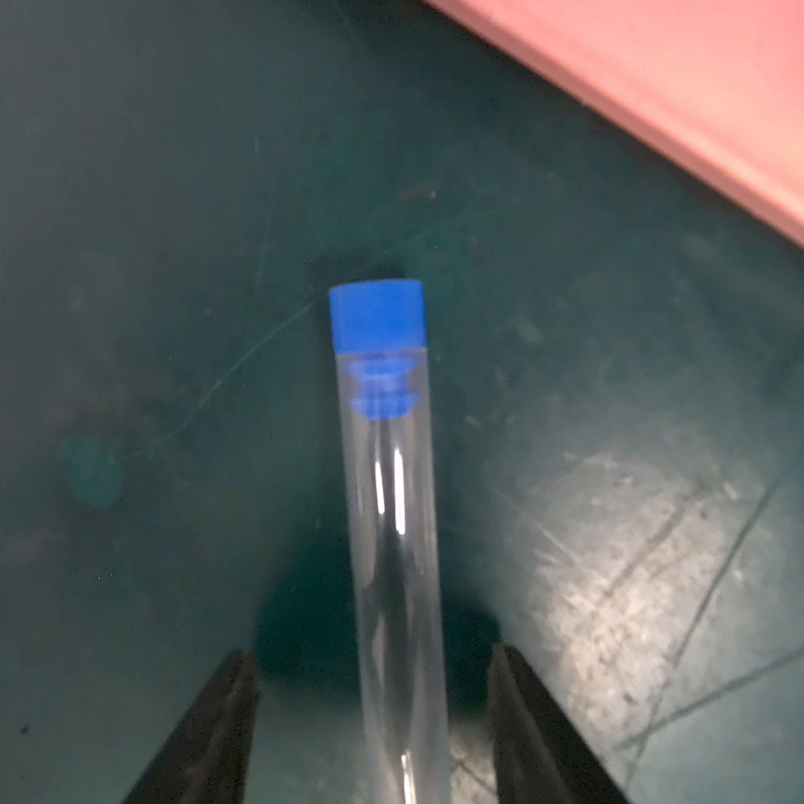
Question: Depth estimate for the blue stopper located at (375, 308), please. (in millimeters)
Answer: 83 mm

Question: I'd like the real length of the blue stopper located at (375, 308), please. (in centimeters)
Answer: 1.5 cm

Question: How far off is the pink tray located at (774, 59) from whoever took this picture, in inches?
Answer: 3.1 in

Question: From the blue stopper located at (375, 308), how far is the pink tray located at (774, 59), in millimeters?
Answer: 69 mm

